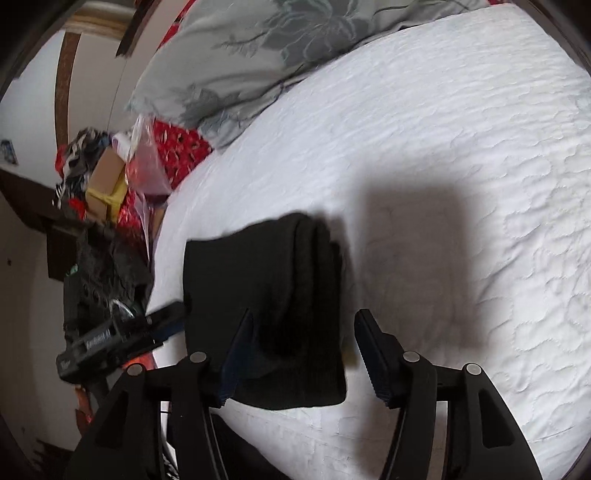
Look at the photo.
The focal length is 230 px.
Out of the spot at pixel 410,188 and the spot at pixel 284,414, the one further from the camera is the spot at pixel 284,414.
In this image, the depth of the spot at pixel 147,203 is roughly 709 mm.
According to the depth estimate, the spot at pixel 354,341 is 137 mm from the camera.
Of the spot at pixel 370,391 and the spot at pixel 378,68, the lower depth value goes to the spot at pixel 370,391.
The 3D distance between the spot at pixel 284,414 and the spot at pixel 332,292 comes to 119 mm.
